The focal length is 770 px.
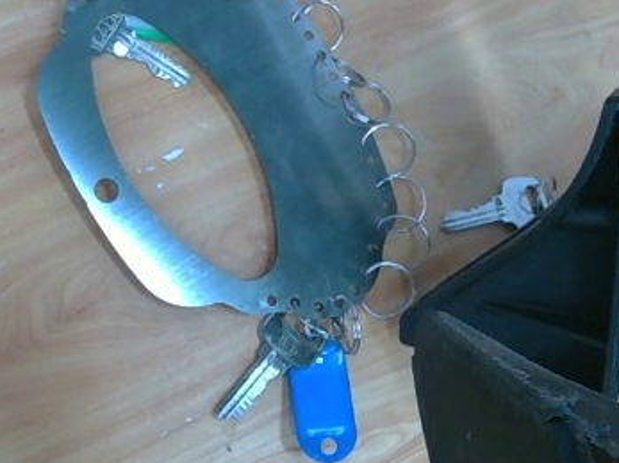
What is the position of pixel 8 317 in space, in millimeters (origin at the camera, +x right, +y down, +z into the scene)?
(-106, 31, 260)

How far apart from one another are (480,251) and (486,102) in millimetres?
67

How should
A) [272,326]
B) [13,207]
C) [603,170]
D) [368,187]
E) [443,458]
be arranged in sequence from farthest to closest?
[368,187], [272,326], [13,207], [603,170], [443,458]

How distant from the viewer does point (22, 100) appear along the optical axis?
27.3 centimetres

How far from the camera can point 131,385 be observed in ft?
0.897

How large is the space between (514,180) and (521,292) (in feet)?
0.315

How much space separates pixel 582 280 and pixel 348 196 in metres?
0.095

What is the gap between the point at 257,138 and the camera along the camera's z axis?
0.302 m

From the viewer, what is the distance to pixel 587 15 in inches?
15.22

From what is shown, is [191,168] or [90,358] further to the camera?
[191,168]

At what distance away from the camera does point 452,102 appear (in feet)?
1.142

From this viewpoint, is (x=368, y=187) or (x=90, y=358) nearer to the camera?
(x=90, y=358)

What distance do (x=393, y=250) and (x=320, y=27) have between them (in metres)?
0.098

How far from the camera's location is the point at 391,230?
1.066 feet

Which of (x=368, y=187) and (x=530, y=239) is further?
(x=368, y=187)

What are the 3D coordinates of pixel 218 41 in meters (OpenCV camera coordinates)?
(-0.036, -0.075, 0.302)

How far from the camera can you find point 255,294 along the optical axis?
29.2cm

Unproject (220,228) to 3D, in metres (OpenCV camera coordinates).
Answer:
(-0.035, -0.001, 0.296)

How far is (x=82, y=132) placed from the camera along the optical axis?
27.7 centimetres

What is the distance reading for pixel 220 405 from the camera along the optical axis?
28.5 cm

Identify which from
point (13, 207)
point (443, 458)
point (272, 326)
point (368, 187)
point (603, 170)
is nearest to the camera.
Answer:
point (443, 458)

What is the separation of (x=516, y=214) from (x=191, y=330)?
152mm

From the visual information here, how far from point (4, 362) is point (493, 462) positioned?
19.4 centimetres
